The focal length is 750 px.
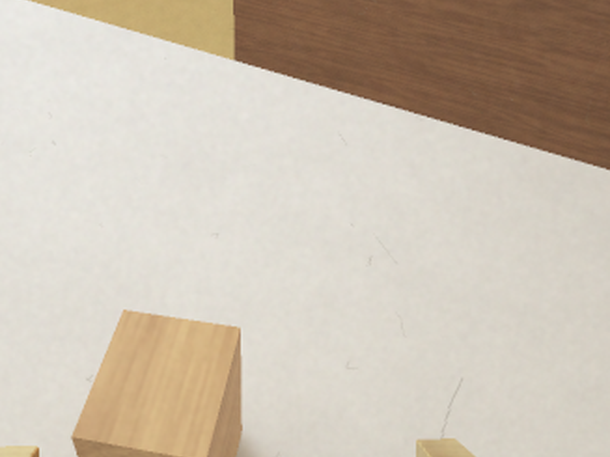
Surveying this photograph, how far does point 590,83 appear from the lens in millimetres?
631

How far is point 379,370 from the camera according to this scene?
0.813ft

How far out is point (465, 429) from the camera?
0.233 m

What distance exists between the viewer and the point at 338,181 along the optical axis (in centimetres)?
31.9

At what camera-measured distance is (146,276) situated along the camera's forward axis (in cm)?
27.3
